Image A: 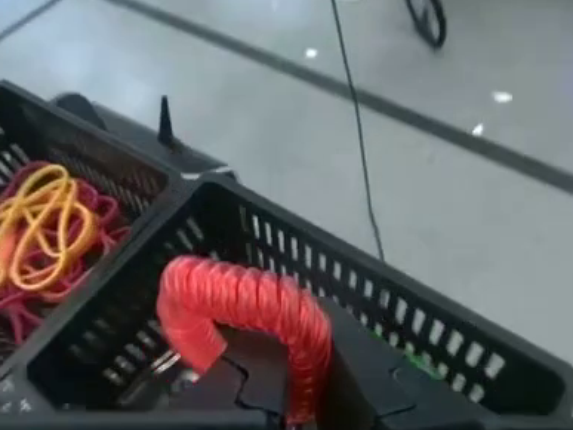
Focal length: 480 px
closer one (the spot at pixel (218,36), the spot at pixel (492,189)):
the spot at pixel (492,189)
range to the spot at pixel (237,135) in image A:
1.66 meters
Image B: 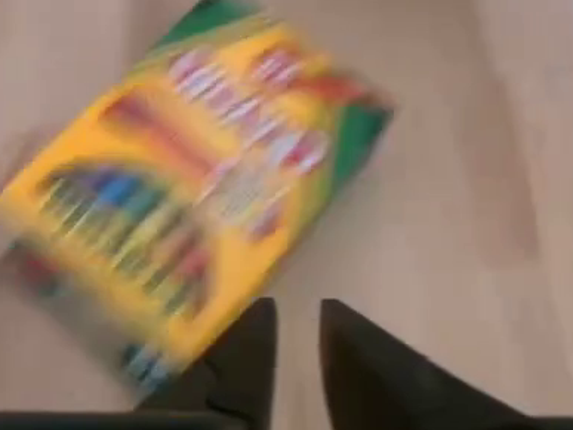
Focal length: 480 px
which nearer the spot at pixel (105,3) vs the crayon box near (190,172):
the crayon box near (190,172)
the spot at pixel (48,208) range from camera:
0.13 meters
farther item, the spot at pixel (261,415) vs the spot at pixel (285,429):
the spot at pixel (285,429)
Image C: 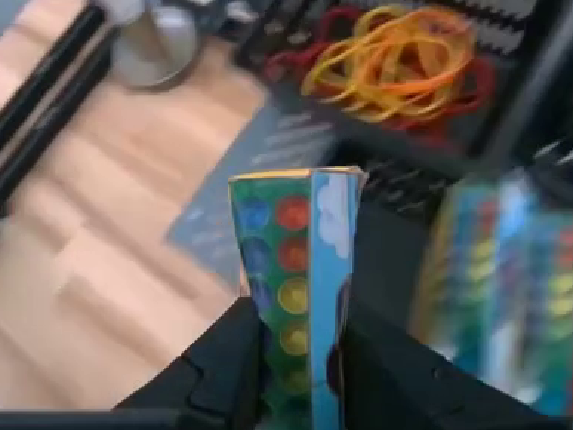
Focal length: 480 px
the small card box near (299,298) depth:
0.09 meters
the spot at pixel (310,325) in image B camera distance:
0.15 meters
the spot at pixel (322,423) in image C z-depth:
0.09 meters
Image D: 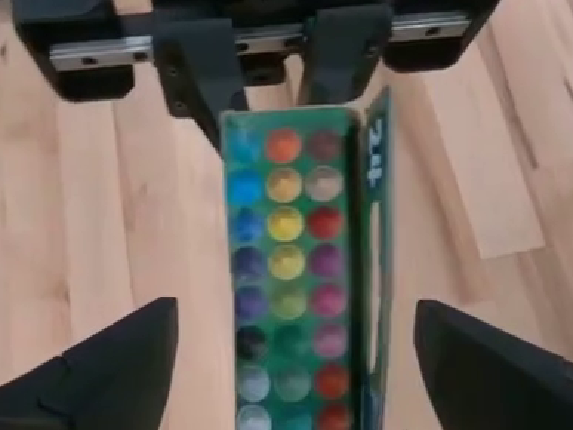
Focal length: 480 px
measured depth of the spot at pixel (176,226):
0.34 meters
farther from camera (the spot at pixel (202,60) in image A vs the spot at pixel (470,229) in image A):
the spot at pixel (202,60) in image A
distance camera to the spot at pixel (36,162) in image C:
0.53 meters
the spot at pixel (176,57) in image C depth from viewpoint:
0.52 meters
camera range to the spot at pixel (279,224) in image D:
0.12 meters
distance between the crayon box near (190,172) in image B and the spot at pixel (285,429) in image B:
0.08 meters
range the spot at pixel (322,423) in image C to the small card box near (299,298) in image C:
0.02 meters
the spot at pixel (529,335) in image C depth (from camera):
0.16 meters
